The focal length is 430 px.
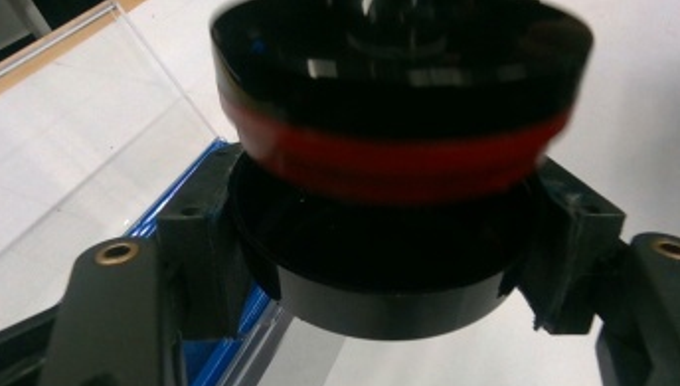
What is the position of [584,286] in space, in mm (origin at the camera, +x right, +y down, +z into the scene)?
(44, 17, 76)

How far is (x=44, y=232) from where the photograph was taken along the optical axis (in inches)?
9.40

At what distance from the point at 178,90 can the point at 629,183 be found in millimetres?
297

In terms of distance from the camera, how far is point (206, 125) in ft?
0.945

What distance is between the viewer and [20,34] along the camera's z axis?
1.513 m

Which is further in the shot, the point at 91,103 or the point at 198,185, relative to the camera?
the point at 91,103

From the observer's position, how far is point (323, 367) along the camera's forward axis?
171 millimetres

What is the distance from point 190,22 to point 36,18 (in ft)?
4.839

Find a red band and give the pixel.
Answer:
(396, 153)

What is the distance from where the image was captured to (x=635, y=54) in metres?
0.293

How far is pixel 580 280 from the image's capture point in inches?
2.97

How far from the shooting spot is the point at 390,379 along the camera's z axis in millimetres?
165

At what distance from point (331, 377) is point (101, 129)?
238 millimetres

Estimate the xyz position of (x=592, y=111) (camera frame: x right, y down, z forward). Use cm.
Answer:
(15.3, -4.9, 25.6)

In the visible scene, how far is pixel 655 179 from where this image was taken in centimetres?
21.6

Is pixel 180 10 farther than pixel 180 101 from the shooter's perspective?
Yes

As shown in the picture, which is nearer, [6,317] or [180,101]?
[6,317]

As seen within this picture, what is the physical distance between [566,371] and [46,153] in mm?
323
